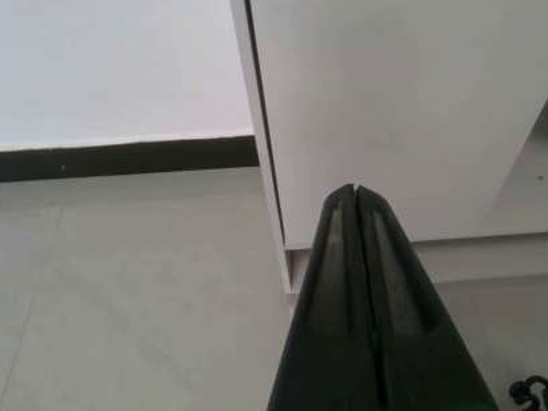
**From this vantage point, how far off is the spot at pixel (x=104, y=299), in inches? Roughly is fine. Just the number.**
20

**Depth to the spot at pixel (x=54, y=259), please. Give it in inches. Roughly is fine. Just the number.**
22

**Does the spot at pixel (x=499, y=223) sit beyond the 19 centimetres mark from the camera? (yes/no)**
yes

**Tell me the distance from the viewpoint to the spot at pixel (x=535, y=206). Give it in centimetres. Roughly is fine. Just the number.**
40

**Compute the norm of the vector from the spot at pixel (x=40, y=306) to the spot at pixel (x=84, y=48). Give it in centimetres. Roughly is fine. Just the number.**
29

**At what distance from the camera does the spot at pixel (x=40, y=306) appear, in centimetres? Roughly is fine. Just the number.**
52

